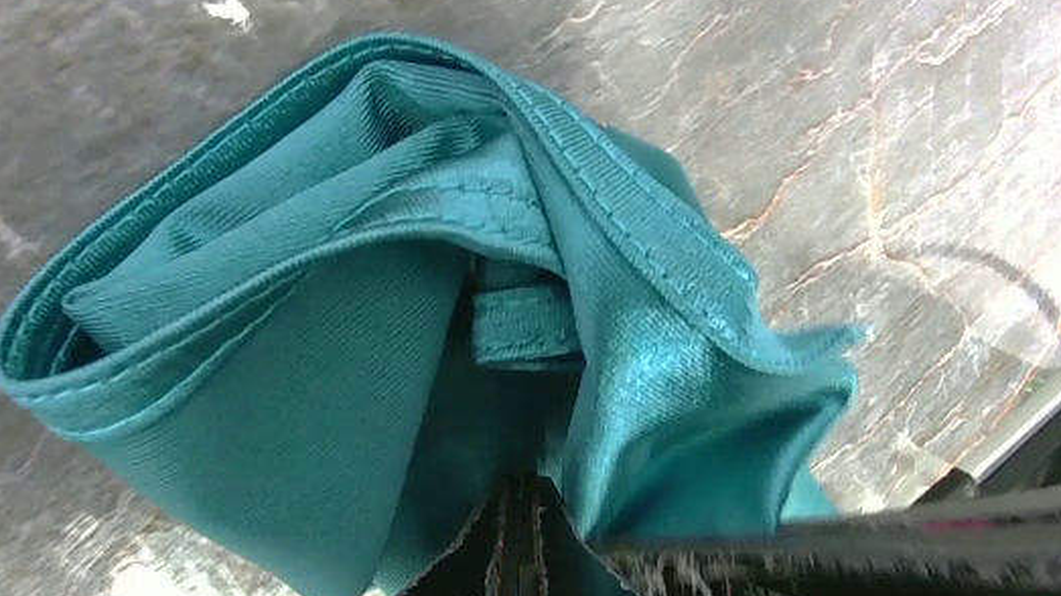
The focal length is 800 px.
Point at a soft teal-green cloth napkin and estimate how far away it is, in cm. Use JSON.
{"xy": [410, 286], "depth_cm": 10.1}
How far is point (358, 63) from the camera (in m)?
0.10
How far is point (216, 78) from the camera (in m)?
0.09
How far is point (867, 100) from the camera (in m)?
0.16
